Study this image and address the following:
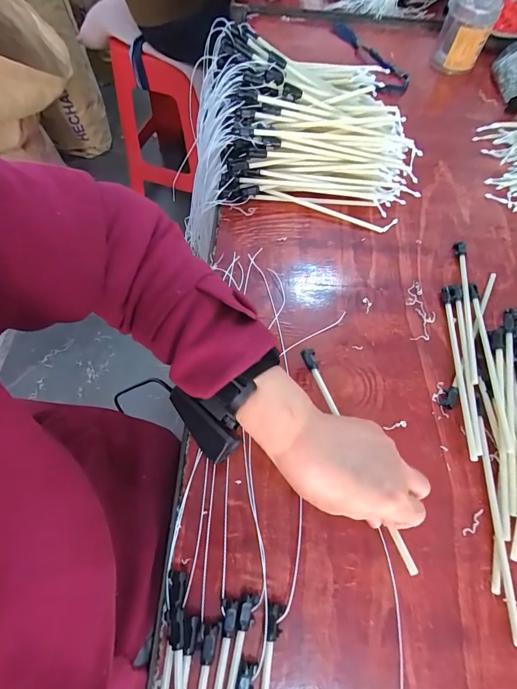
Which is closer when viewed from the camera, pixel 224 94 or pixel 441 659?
pixel 441 659

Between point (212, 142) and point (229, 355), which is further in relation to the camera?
point (212, 142)

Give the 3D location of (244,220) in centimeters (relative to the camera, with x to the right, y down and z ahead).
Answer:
(-1.9, -16.2, 45.5)

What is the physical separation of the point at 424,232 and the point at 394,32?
0.55 meters

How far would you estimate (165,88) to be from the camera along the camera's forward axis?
1.05m

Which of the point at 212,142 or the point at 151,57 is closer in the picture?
the point at 212,142

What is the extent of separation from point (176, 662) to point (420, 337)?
362mm

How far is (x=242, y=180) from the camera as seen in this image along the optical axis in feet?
1.45

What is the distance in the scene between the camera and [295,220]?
45.4 centimetres

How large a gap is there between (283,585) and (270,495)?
2.66 inches

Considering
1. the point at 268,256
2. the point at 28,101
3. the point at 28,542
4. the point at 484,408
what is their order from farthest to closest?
the point at 28,101, the point at 268,256, the point at 484,408, the point at 28,542

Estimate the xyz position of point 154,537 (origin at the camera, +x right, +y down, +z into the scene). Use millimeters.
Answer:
(-87, 162, 291)

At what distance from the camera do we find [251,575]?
0.920 feet

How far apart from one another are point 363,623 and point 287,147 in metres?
0.49

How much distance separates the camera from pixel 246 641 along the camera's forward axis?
26.0 centimetres

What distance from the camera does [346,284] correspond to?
1.367 feet

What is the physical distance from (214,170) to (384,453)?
39.5 centimetres

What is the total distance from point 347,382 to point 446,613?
0.665ft

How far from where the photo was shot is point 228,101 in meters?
0.45

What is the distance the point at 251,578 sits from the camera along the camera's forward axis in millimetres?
279

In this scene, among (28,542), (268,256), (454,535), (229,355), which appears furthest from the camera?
(268,256)

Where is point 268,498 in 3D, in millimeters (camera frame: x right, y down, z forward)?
(9, 136, 307)

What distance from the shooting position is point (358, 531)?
300mm
